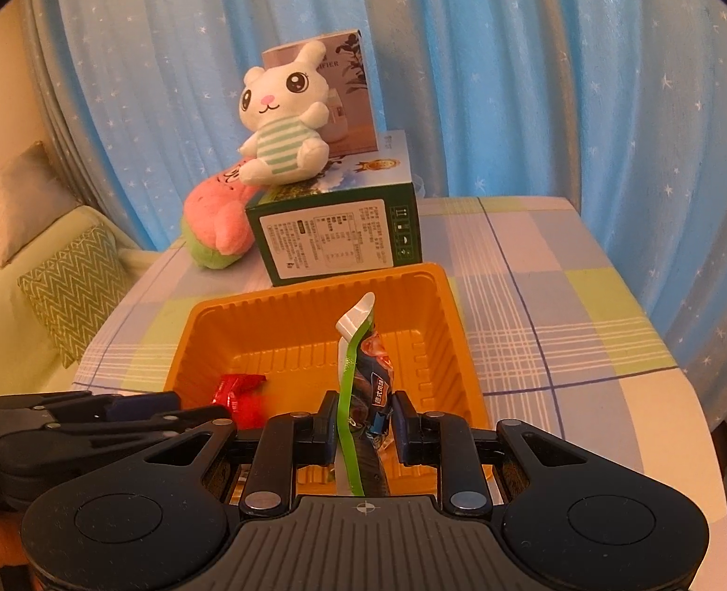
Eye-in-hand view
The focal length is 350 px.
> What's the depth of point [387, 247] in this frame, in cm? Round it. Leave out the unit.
42
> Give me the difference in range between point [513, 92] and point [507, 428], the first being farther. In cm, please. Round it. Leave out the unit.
45
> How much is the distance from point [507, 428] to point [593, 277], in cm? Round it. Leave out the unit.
40
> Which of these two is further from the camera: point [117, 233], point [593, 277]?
point [117, 233]
